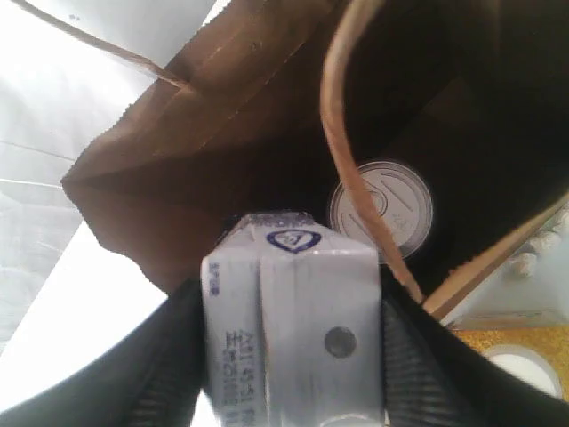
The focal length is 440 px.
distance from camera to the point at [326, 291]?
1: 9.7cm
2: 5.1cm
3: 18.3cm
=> 1
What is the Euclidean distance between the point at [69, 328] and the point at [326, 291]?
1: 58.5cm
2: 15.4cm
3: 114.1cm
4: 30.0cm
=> 1
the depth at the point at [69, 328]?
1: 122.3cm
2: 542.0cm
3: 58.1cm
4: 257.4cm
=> 3
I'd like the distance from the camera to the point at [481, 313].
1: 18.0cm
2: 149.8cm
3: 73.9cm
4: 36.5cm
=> 4
